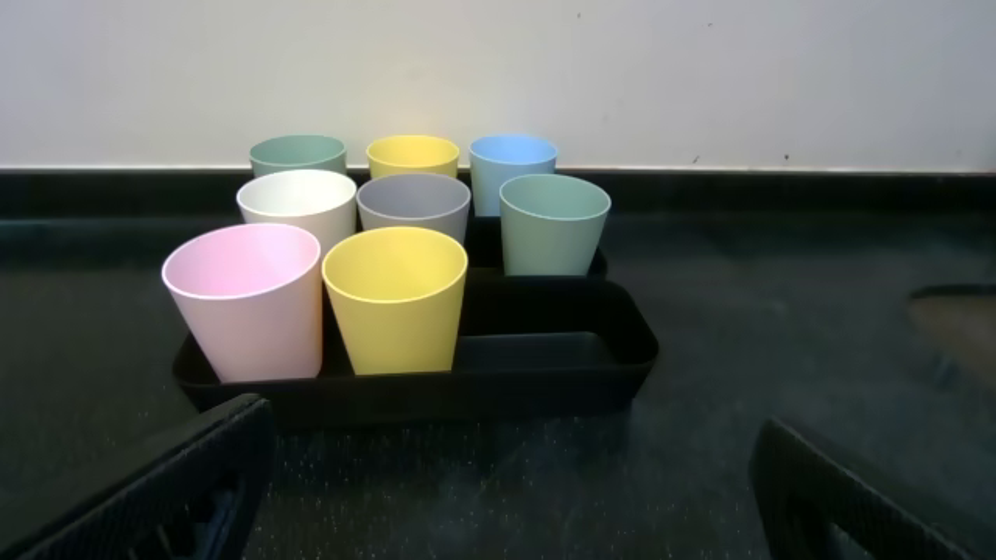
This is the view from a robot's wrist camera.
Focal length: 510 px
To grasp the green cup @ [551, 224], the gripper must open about 2.6 inches.
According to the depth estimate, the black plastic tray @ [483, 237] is 15.8 inches from the camera.
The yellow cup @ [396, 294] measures 2.5 inches across.
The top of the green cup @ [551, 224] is 3.5 inches above the counter.
